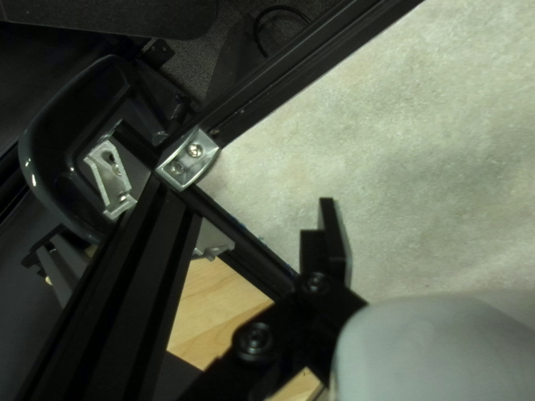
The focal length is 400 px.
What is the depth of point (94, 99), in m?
0.28
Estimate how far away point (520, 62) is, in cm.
20.2
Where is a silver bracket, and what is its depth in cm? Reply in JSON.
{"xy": [188, 156], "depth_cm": 22.6}
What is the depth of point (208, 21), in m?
0.35
